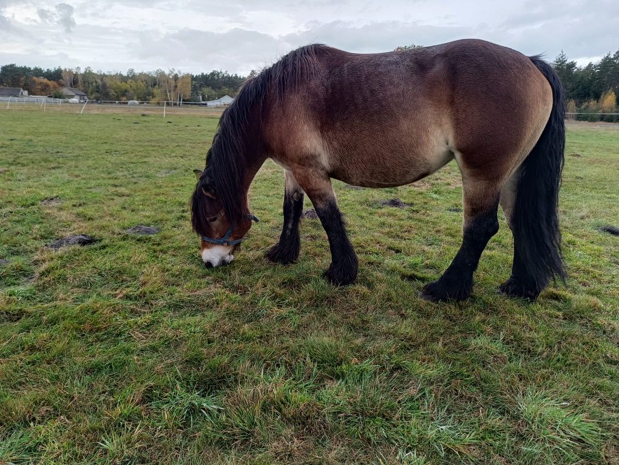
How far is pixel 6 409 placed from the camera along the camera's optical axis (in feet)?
6.01

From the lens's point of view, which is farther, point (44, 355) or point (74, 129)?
point (74, 129)

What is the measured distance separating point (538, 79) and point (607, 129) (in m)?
29.9

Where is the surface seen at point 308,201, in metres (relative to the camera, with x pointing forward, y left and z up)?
(6.55, 0.02, 0.61)

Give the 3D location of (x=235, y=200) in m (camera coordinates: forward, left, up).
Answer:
(3.47, 0.77, 0.34)

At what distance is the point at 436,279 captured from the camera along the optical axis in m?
3.51

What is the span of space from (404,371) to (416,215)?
379cm

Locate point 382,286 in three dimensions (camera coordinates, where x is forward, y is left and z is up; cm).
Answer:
(330, -73, -54)

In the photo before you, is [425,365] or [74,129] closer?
[425,365]

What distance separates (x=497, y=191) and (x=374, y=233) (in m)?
2.10

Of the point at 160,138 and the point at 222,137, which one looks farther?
the point at 160,138

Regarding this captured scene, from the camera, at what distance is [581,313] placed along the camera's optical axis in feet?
9.54

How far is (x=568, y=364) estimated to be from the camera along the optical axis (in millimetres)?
2328

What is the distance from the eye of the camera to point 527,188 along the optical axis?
300 cm

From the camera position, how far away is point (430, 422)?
1836 mm

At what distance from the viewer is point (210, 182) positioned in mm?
3420

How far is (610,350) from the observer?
245 cm

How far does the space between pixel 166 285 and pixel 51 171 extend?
687 centimetres

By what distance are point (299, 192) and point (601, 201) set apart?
6.44 meters

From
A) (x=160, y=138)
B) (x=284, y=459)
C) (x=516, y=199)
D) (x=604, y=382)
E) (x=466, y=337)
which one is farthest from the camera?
(x=160, y=138)

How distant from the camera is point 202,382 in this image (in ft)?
6.90

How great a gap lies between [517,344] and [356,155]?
79.0 inches

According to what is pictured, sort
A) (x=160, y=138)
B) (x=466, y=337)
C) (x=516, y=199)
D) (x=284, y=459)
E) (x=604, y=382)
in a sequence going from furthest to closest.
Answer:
(x=160, y=138), (x=516, y=199), (x=466, y=337), (x=604, y=382), (x=284, y=459)
